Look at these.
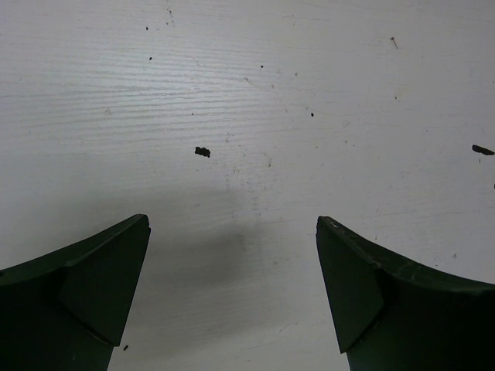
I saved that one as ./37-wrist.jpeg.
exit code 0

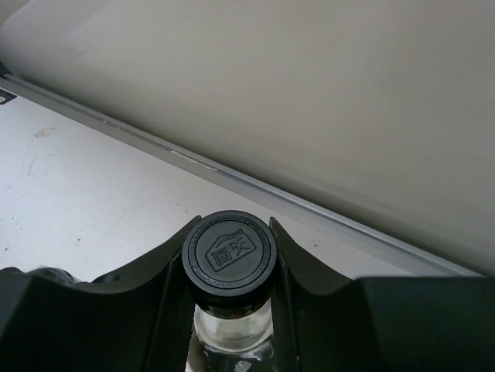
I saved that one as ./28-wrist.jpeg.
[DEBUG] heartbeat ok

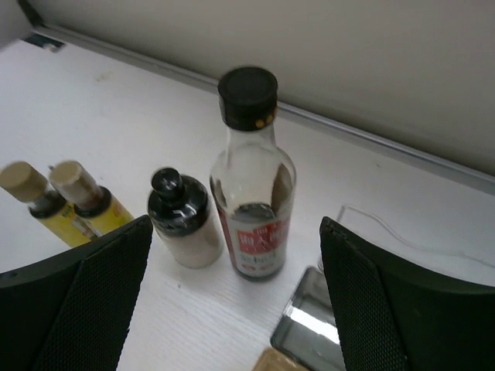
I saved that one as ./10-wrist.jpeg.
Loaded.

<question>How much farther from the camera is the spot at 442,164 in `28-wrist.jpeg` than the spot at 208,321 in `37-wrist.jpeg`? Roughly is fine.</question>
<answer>93 millimetres.</answer>
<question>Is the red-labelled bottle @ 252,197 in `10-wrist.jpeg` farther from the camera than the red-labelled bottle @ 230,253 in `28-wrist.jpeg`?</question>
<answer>Yep.</answer>
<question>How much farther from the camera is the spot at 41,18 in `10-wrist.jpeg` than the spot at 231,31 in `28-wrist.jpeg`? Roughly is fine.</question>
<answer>391 millimetres.</answer>
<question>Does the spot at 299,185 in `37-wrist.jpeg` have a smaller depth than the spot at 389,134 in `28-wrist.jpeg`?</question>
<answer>Yep.</answer>
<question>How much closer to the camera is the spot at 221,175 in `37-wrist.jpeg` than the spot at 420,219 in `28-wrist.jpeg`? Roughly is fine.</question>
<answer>164 millimetres.</answer>
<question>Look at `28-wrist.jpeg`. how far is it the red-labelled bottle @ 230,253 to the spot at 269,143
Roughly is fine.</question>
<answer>About 335 millimetres.</answer>
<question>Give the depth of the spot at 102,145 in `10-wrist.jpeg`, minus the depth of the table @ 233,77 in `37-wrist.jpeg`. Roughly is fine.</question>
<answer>268 millimetres.</answer>
